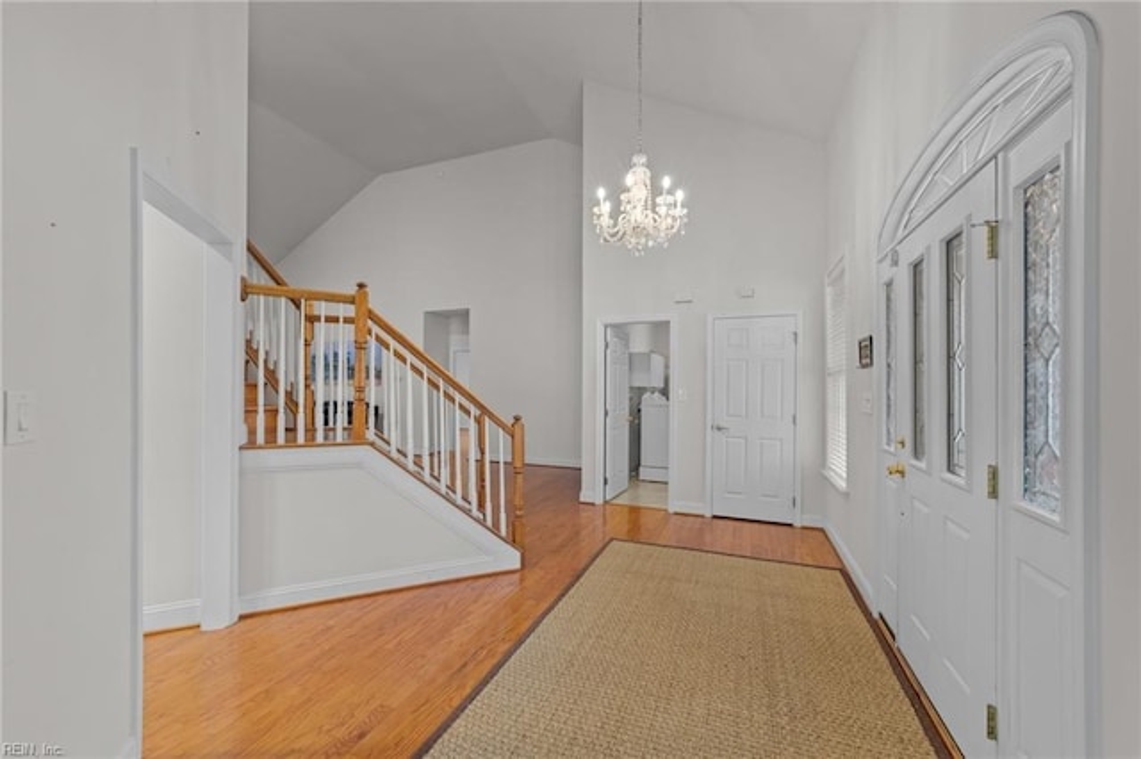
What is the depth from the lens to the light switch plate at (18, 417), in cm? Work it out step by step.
Edge pixels: (17, 391), (17, 444)
Real size across the view ≈ 14.1 cm
Apparent size = 444 - 391 = 53 px
Focal length ≈ 500 px
Distance = focal length · real size / apparent size = 500 · 14.1 / 53 = 133.0 cm
